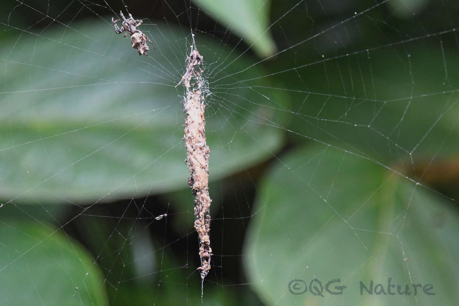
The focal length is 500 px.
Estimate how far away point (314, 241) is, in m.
0.101
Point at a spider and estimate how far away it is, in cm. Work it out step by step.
Position in the image: (134, 33)
Opposite edges: (120, 11), (148, 55)
Apparent size = sqrt((148 - 120)**2 + (55 - 11)**2) = 52 px
True size ~ 1.0 cm
Distance from the camera = focal length * true size / apparent size = 500 * 1.0 / 52 = 9.6 cm
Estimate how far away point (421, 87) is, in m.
0.117
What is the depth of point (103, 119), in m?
0.103
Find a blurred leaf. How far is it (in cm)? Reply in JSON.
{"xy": [87, 116], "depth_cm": 10.3}
